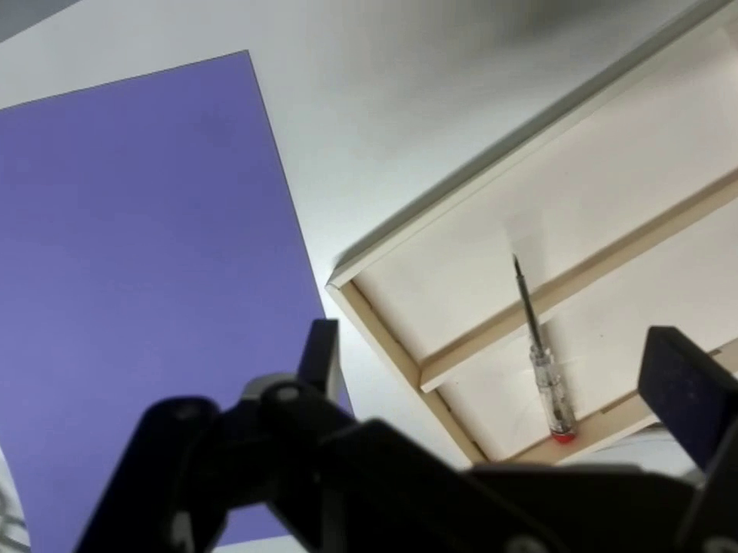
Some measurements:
Work out how far point (x=373, y=266) is from the camera's viewpoint. Measure in inches. Use a full sentence.

The range from the camera to point (x=373, y=266) is 13.5 in.

In three-dimensional space, how far apart are point (x=516, y=138) and point (x=607, y=480)? Measure in inches. Use a full sentence.

The direct distance between point (x=516, y=138) and point (x=607, y=480) works out to 10.0 in.

Assess if point (x=559, y=446) is at a larger distance from the camera than point (x=426, y=50). Yes or no?

yes

Would you say point (x=607, y=480) or point (x=516, y=138) is farther from the camera? Use a full sentence.

In terms of distance to the camera, between point (x=607, y=480) and point (x=516, y=138) the larger belongs to point (x=516, y=138).

Say the depth of point (x=418, y=150). Measure in inches. Use a full sentence.

The camera sees point (x=418, y=150) at a depth of 12.7 in.

How far apart, point to point, are point (x=426, y=50) and point (x=418, y=150)? Measure in inches. Use a full sentence.

distance from point (x=426, y=50) to point (x=418, y=150) is roughly 2.1 in

Say the depth of point (x=29, y=87). Measure in inches. Use a full sentence.

The distance from the camera to point (x=29, y=87) is 13.2 in.

